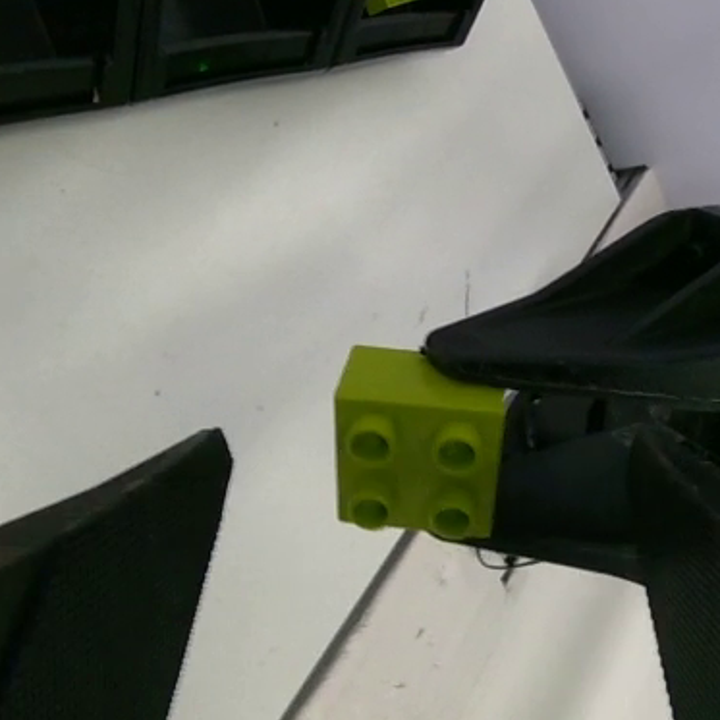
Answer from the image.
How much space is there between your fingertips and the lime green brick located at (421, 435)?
10 mm
